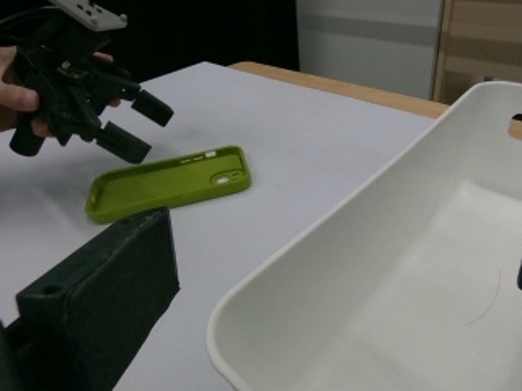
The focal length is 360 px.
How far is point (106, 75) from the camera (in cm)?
35.4
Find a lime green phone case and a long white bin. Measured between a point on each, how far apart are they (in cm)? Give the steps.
Lime green phone case: at (186, 180), depth ≈ 36.1 cm
Long white bin: at (382, 307), depth ≈ 22.3 cm
Difference across the image ≈ 19.3 cm
Depth difference = 36.1 − 22.3 = 13.8 cm
Straight-line distance = √(difference across the image² + depth difference²) = √(19.3² + 13.8²) = 23.7 cm
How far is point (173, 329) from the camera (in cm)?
22.2
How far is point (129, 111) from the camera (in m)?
0.532
